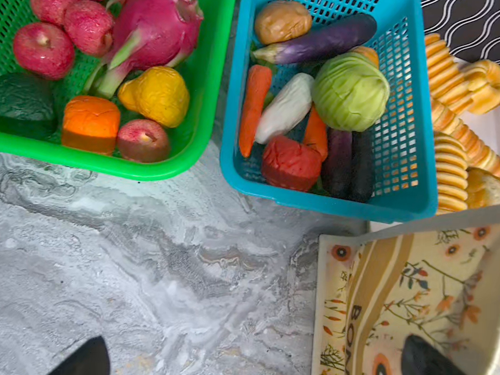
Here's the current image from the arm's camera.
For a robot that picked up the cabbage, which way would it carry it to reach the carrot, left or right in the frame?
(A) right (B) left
B
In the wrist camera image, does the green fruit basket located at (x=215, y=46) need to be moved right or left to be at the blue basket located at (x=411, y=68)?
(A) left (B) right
B
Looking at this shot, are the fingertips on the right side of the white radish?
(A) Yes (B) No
B
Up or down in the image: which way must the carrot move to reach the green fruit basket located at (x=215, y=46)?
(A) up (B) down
A
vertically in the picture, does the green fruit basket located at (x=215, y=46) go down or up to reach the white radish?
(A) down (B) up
A
